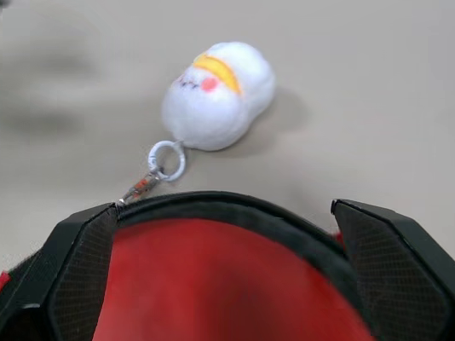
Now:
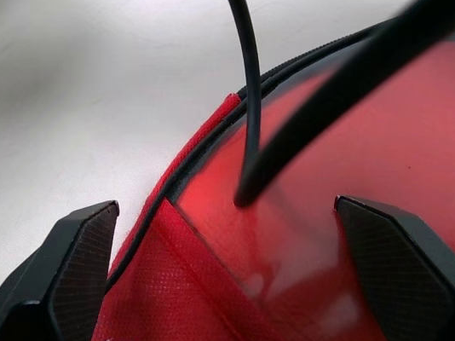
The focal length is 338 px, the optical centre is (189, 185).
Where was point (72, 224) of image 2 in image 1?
on the gripper
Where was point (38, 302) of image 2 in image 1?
on the gripper
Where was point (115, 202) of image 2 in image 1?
moved
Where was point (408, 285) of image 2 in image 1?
on the gripper
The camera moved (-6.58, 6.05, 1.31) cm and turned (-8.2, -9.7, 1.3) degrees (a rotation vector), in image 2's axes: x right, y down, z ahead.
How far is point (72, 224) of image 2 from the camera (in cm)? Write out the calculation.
Same point in image 1: it moves with the camera, so can't triangulate
Depth by eye ≈ 7.6 cm
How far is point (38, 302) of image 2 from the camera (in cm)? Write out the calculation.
Same point in image 1: it moves with the camera, so can't triangulate
Depth by eye ≈ 5.8 cm
